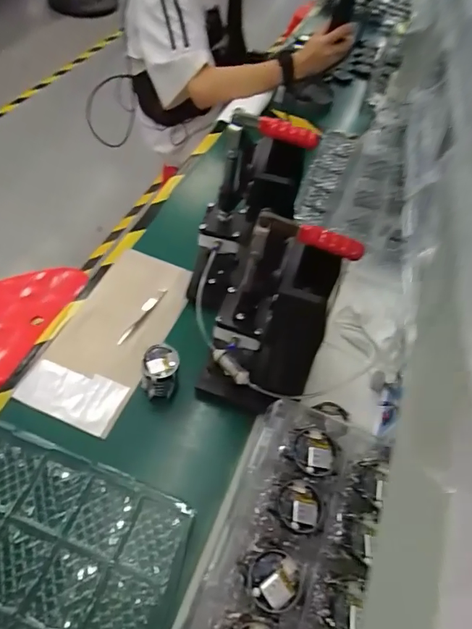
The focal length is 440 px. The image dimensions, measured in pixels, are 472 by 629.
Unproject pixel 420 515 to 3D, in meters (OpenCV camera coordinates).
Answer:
(0.234, 0.255, 0.563)

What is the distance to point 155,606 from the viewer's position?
17.02 inches

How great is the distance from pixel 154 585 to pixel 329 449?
22.0cm

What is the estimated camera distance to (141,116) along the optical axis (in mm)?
1311

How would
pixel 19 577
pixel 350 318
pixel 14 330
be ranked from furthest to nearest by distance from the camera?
1. pixel 14 330
2. pixel 350 318
3. pixel 19 577

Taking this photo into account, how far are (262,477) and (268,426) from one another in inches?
2.02

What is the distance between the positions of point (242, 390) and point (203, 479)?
0.119 metres

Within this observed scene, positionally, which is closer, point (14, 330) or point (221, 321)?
point (221, 321)

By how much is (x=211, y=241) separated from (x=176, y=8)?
64.4 cm

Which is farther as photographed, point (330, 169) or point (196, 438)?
point (330, 169)

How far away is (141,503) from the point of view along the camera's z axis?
1.578 ft

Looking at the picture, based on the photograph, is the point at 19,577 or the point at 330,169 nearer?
the point at 19,577

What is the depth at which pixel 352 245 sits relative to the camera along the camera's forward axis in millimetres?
377

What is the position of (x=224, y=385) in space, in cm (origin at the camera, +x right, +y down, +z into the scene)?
(-1.5, 8.8, 55.0)

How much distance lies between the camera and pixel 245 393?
0.542 metres

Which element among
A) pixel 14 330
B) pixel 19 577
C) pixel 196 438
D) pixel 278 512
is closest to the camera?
pixel 278 512

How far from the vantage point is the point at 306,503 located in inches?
15.74

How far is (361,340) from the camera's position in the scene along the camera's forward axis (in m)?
0.623

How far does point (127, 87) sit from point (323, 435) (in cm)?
122.2

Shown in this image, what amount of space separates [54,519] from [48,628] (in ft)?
0.313

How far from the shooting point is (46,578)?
0.438 meters

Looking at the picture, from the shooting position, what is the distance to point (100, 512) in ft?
1.553

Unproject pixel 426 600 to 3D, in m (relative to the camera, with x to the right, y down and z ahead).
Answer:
(0.229, 0.344, 0.537)
